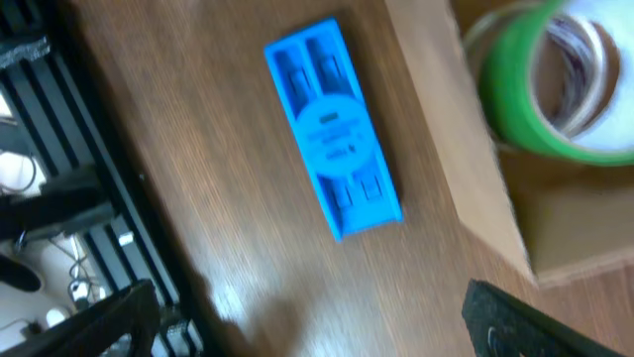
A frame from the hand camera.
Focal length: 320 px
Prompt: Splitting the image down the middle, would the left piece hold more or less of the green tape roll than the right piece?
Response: Less

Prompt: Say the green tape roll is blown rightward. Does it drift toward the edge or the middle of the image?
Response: The edge

